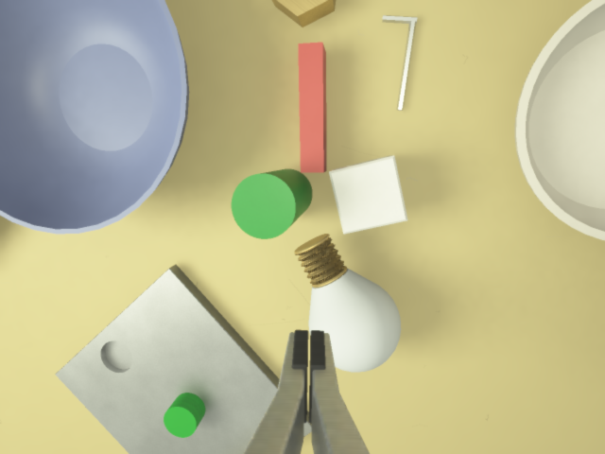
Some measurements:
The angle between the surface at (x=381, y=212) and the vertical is 90 deg.
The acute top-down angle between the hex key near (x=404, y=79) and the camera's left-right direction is 84 deg.
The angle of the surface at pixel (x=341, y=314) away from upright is 57 deg.
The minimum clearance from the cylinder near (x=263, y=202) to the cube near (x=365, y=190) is 1.7 cm.
